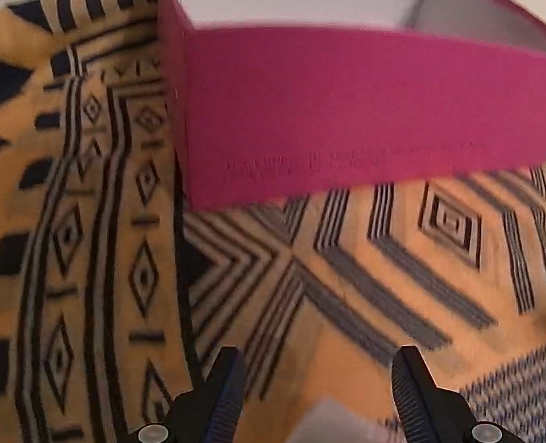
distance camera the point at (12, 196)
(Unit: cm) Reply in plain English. The distance between the lens and the point at (12, 196) is 21.6 centimetres.
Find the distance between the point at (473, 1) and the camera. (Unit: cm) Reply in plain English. The point at (473, 1) has a depth from the camera of 32.6 centimetres.
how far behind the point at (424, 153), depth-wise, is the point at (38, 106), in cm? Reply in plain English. From the viewpoint, the point at (38, 106) is farther than the point at (424, 153) by approximately 5.4 centimetres.
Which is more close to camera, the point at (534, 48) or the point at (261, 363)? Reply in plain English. Between the point at (534, 48) and the point at (261, 363), the lens is nearest to the point at (261, 363).
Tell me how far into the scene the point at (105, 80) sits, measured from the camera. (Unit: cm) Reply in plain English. The point at (105, 80) has a depth from the camera of 32.1 centimetres.
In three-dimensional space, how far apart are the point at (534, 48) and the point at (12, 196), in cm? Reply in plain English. A straight line from the point at (534, 48) to the point at (12, 196) would be 40.9 centimetres long.
